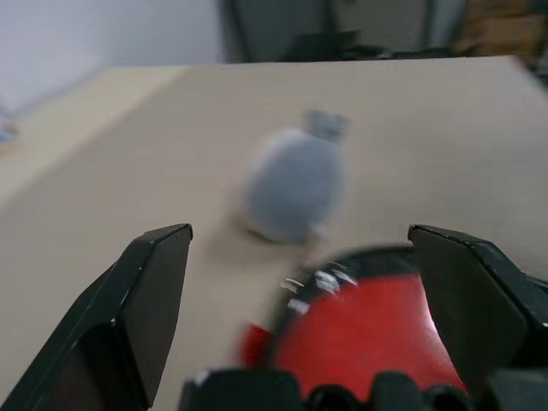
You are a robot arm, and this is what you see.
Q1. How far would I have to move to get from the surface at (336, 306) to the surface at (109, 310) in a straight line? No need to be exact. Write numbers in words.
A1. seventeen centimetres

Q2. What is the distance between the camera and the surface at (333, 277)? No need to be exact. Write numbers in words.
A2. twenty-three centimetres

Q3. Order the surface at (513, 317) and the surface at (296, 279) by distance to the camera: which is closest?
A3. the surface at (513, 317)

